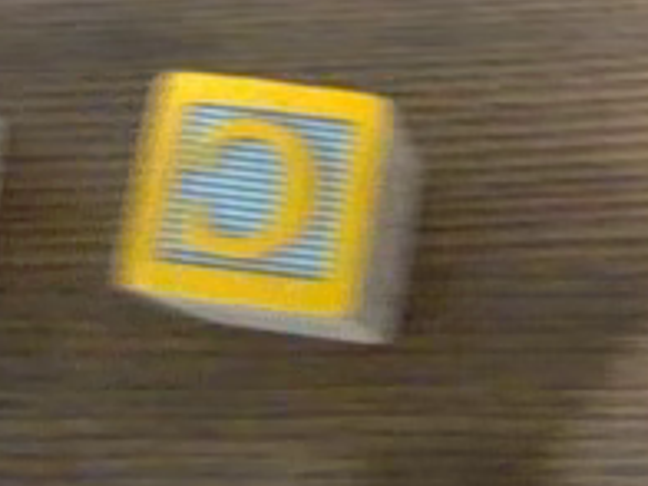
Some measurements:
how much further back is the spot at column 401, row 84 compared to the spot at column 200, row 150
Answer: 1.2 inches
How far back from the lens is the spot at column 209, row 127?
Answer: 6.1 inches
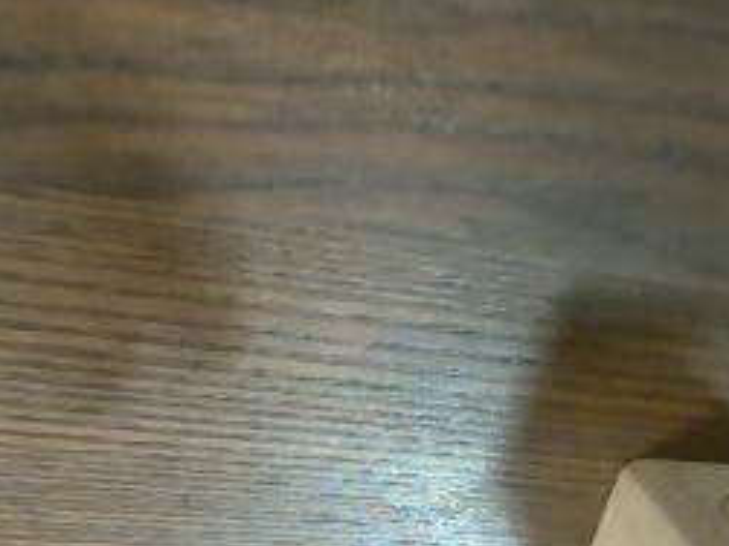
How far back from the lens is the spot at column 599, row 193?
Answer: 4.5 inches
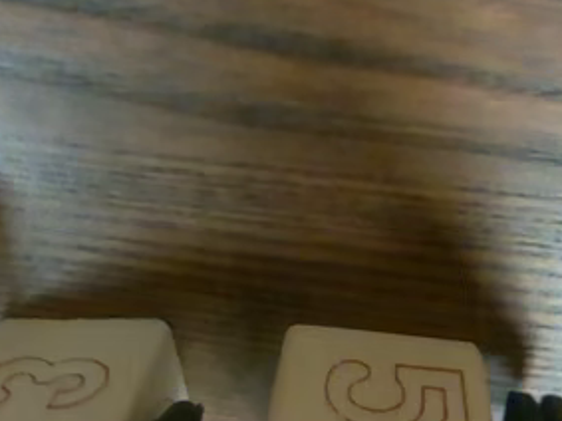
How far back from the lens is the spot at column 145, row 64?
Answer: 3.3 inches
